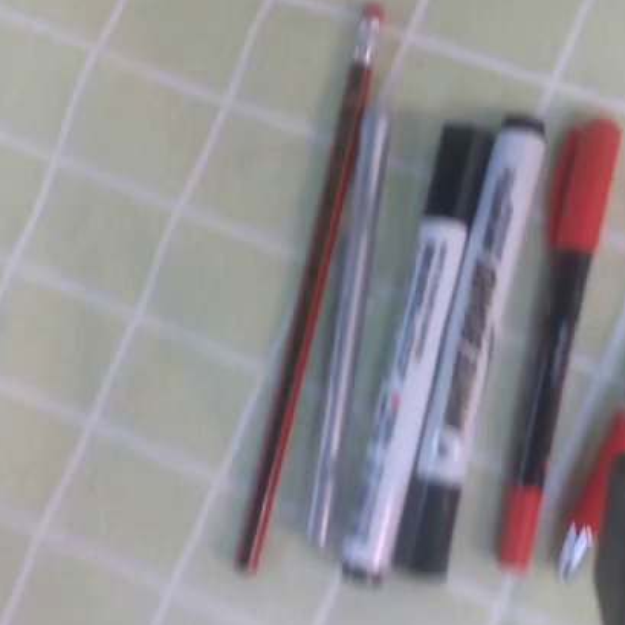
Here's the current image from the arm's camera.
- Estimate the actual length of the red cap at pixel 579,194. Give it in centimeters.
- 3.9 centimeters
- Do you know how wide the red cap at pixel 579,194 is (centimeters)?
- 1.7 centimeters
- Camera-to-red cap at pixel 579,194 range (centimeters)?
- 27.3 centimeters
